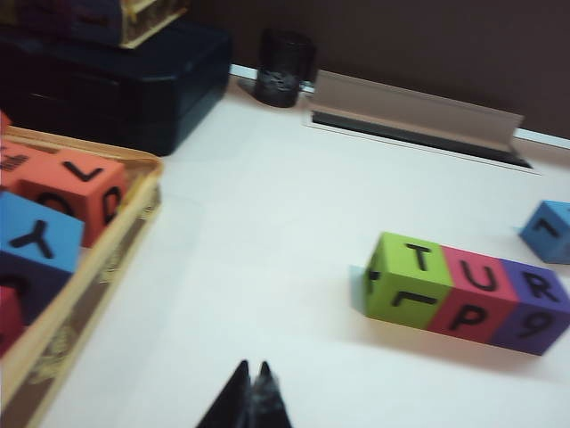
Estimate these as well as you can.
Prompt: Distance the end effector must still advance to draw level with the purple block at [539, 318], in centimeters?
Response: 16.6

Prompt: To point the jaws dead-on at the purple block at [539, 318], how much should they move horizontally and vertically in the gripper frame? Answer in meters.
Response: right: 0.193, down: 0.136

